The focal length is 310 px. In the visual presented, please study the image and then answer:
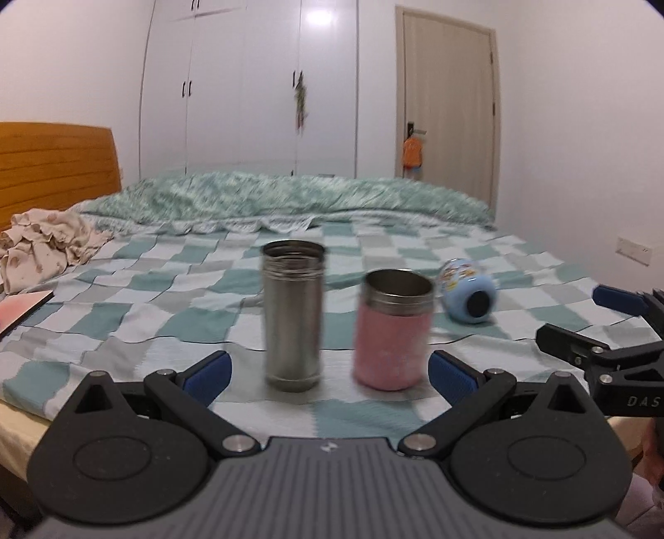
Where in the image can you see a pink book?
(20, 311)

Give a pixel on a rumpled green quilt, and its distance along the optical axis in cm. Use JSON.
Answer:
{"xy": [290, 197], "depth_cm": 113.4}

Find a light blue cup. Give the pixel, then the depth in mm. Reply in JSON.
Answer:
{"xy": [469, 295], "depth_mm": 432}

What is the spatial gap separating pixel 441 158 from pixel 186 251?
6.832 ft

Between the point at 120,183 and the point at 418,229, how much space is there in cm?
190.1

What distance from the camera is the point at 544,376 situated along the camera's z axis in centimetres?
29.9

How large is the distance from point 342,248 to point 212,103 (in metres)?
1.904

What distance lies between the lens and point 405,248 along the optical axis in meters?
0.860

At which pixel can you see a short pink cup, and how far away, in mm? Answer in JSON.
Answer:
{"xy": [392, 329], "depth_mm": 285}

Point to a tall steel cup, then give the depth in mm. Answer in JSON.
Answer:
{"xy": [294, 315], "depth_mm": 280}

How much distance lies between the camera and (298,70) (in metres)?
1.916

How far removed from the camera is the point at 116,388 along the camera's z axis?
71mm

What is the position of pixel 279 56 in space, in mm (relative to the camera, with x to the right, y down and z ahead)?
(-389, -1641, 1864)

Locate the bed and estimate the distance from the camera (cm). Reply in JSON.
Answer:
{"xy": [166, 307], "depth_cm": 46.3}

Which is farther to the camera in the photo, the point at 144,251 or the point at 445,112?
the point at 445,112

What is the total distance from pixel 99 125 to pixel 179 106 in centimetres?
68.7

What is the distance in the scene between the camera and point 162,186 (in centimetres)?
113.8

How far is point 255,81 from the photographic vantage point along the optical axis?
1923mm

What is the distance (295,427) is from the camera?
0.255 metres

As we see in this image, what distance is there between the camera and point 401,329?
28.4 cm

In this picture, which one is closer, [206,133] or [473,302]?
[473,302]

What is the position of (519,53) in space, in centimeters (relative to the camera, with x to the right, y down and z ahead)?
(150.7, -179.1, 165.2)

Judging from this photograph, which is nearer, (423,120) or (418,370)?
(418,370)
